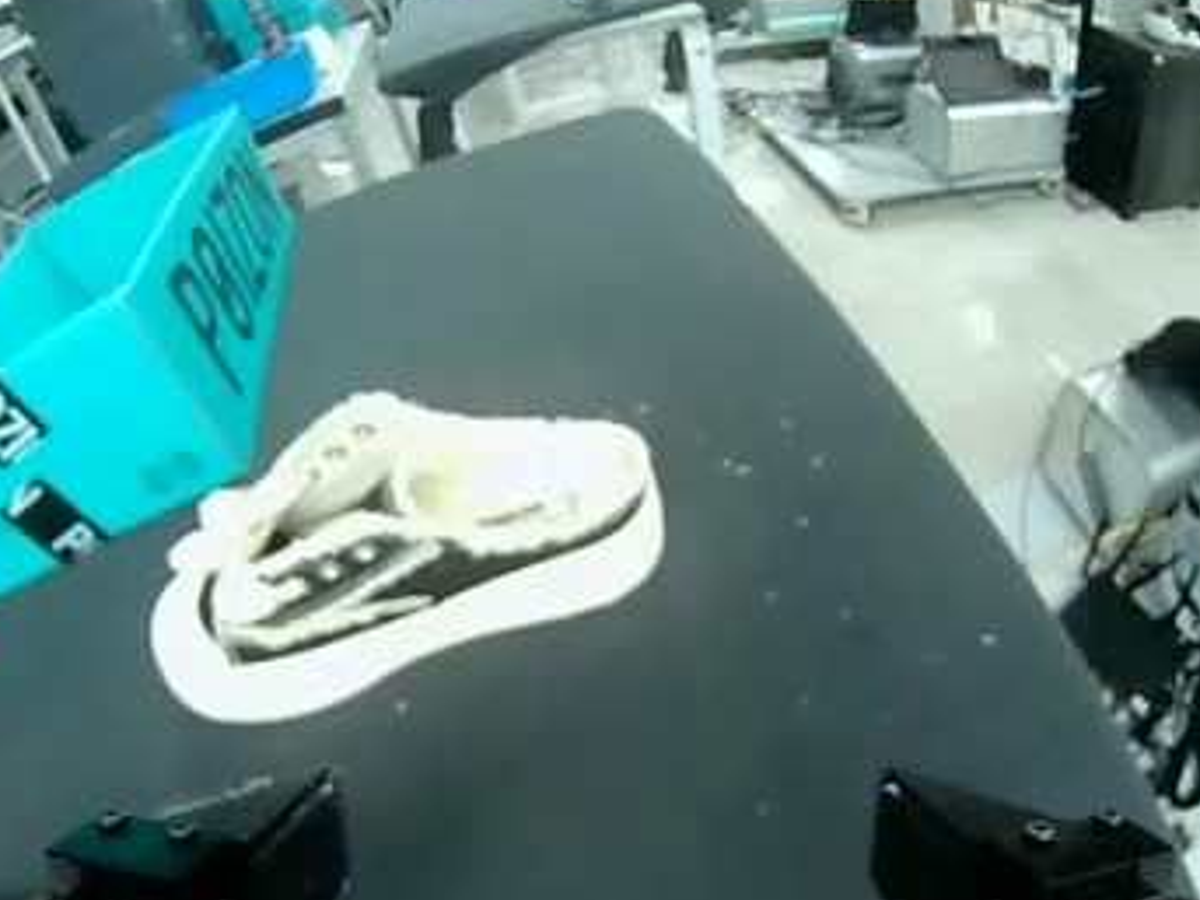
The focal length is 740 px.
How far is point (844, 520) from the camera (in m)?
0.336
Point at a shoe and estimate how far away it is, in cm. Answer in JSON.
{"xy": [404, 562], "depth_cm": 27.4}
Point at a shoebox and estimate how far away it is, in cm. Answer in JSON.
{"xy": [99, 386], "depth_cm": 36.2}
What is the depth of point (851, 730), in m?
0.276
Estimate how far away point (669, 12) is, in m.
1.107
